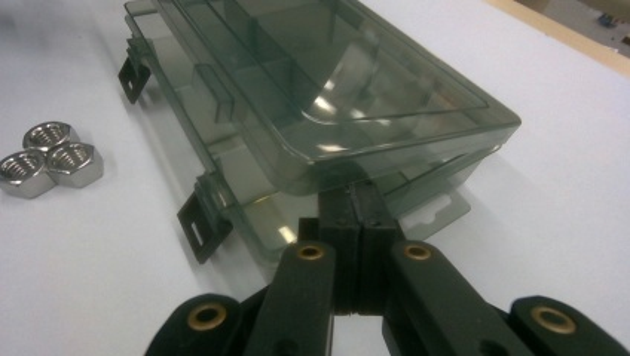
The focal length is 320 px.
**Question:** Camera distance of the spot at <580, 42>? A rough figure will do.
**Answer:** Approx. 0.35 m.

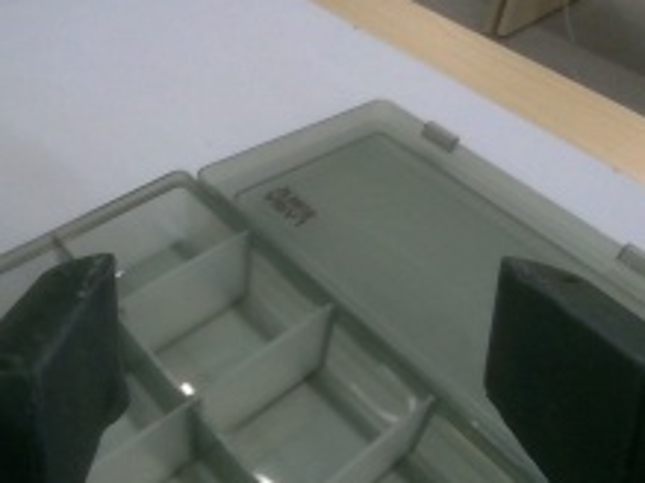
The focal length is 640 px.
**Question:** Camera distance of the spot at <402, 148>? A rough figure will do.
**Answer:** Approx. 0.37 m.

